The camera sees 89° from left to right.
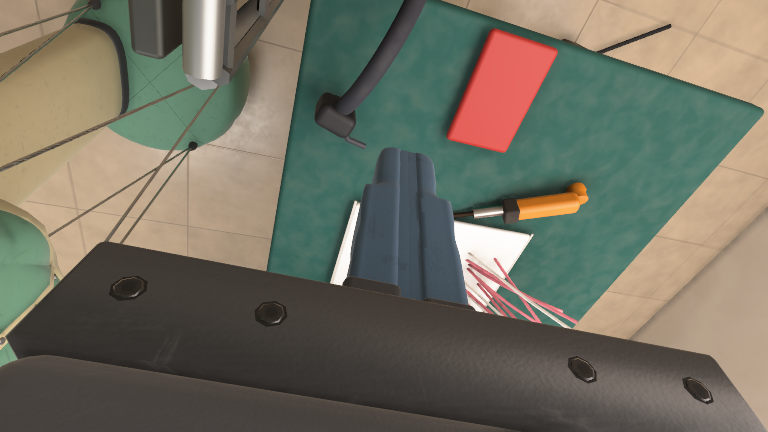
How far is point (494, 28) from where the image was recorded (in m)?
0.690

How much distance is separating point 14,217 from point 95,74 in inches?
27.44

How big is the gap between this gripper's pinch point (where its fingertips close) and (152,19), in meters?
0.173

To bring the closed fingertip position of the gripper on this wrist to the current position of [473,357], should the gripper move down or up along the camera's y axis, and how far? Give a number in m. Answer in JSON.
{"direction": "down", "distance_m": 0.039}

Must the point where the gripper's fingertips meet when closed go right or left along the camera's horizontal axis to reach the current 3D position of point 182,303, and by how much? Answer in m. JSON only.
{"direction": "left", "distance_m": 0.036}

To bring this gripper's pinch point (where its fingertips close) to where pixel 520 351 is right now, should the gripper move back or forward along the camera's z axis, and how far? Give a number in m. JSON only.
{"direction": "back", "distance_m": 0.088}

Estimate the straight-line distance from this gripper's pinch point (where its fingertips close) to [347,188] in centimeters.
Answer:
74.0

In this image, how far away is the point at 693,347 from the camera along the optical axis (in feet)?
7.605

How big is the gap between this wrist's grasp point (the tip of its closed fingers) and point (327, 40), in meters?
0.626

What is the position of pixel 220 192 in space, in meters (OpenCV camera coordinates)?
(-0.720, -0.103, 1.728)

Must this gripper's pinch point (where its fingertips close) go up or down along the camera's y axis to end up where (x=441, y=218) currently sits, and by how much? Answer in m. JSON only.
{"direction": "down", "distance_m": 0.017}

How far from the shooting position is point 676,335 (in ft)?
7.958

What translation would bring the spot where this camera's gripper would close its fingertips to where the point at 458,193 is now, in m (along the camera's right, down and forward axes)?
(0.168, -0.036, 0.770)

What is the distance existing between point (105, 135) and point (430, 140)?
1.379 meters

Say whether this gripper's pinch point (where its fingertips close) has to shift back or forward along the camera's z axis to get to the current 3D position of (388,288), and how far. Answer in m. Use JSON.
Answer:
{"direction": "back", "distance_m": 0.070}

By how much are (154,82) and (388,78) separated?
873mm

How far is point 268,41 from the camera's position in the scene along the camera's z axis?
1376 millimetres

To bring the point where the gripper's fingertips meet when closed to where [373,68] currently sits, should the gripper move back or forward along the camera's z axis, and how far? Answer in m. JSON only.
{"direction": "forward", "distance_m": 0.425}

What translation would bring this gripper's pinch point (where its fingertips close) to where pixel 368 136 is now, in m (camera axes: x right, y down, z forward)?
(-0.039, -0.148, 0.661)

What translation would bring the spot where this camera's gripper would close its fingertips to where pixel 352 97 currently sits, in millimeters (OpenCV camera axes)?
(-56, -170, 466)
